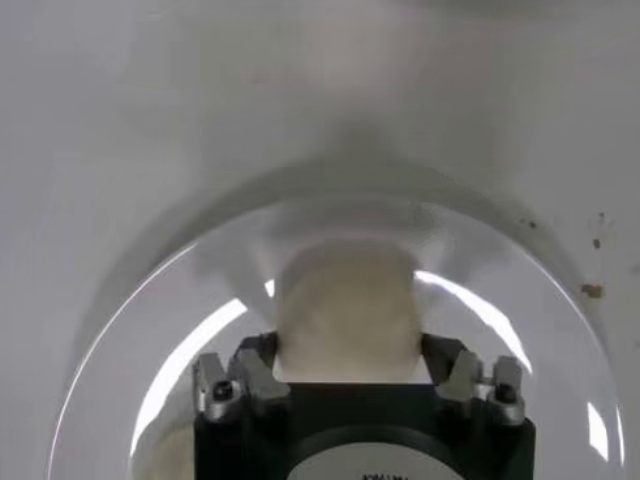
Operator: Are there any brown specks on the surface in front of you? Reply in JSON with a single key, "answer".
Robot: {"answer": "yes"}
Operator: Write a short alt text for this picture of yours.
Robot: A black and silver gripper reaches over a rounded, cream-coloured item on a glossy white dish.
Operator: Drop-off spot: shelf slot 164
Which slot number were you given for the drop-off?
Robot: The drop-off is shelf slot 164.
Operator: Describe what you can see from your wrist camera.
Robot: My gripper is over a shiny, round white plate on a pale surface. A soft-looking, rounded cream-coloured item sits between the jaws, and part of another pale item shows at the lower left. A few small brown specks lie on the surface to the right of the plate.
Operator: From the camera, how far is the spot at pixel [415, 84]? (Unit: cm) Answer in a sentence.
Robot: That's 24.4 cm.
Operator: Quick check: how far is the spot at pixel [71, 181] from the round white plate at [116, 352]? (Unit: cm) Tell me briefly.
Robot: Straight line: 9.6 cm.
